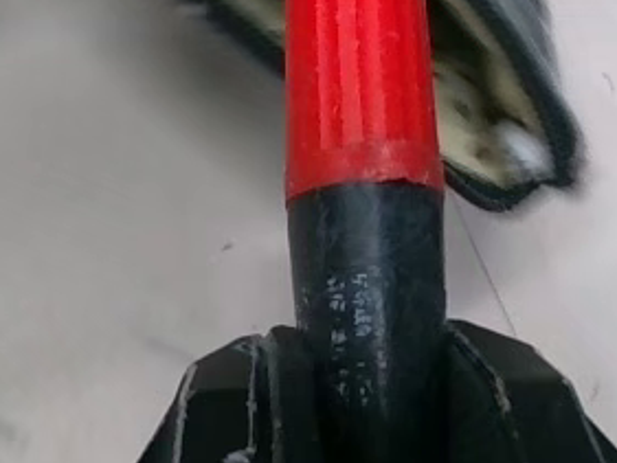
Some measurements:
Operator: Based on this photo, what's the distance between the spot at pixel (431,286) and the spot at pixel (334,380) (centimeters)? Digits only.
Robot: 1.5
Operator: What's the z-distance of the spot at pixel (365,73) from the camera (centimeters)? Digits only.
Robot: 9.7
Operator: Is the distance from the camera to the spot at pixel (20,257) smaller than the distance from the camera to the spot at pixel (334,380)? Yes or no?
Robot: no
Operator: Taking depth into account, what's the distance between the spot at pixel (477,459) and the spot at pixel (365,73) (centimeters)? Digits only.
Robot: 4.4
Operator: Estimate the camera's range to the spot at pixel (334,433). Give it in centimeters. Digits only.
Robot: 8.4
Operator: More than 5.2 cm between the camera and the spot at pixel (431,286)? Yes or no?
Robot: yes
